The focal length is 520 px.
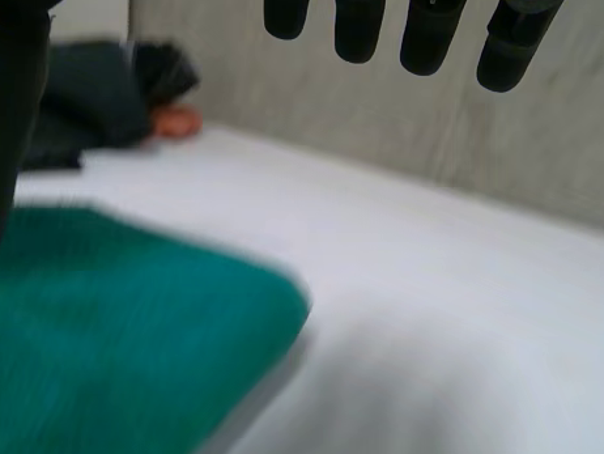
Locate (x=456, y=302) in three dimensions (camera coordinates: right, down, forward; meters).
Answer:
(0.104, 0.051, 0.354)

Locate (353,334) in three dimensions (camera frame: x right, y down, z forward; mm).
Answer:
(29, 61, 294)

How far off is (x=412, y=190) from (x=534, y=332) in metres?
0.328

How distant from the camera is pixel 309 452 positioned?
0.206m

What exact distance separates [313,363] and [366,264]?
0.462 ft

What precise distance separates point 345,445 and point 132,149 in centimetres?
47.7

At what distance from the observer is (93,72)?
20.61 inches

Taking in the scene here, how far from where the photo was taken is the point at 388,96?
68.3cm

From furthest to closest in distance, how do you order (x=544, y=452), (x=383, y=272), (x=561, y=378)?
(x=383, y=272), (x=561, y=378), (x=544, y=452)

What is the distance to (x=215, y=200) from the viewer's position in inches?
18.80

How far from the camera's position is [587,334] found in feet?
1.125

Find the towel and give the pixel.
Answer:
[18, 382]

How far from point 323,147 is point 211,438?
0.584 m

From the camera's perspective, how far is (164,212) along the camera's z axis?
16.83 inches

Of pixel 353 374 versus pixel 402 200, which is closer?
pixel 353 374

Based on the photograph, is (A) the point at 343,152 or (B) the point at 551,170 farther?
(A) the point at 343,152

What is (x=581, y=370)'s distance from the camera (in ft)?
0.980

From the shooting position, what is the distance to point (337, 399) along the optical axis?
0.239m
